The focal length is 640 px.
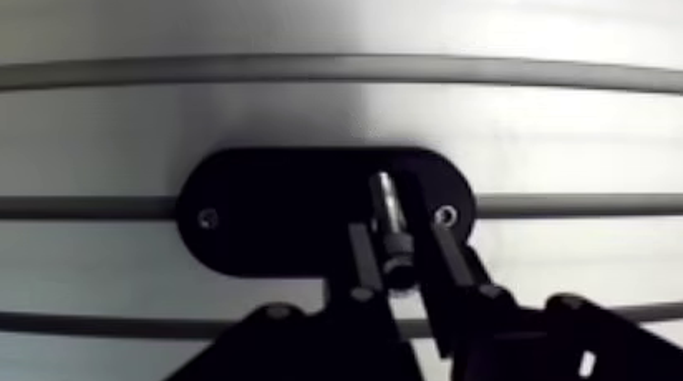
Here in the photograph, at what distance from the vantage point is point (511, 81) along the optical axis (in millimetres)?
225

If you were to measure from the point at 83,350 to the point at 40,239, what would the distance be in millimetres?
50

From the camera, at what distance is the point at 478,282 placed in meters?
0.148

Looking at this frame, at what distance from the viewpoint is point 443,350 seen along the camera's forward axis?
0.153m

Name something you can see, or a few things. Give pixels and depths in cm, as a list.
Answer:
- bolt [387, 209]: 19.0 cm
- black plate [264, 212]: 21.3 cm

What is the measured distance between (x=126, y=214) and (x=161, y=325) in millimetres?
48

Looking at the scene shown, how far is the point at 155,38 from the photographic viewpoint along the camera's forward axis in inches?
8.10

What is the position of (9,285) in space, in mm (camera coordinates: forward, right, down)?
(228, -132, 39)

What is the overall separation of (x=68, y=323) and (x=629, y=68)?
0.245 m

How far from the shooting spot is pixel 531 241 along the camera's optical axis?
0.239 metres

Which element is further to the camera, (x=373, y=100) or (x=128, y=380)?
(x=128, y=380)

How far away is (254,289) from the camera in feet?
0.773

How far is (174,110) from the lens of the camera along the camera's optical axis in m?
0.214

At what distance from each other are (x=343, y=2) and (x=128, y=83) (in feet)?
0.261

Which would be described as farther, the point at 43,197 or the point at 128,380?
the point at 128,380

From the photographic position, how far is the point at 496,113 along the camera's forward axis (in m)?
0.223

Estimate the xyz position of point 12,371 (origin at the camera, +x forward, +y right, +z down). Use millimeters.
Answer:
(240, -141, 79)

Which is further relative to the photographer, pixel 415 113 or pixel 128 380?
pixel 128 380
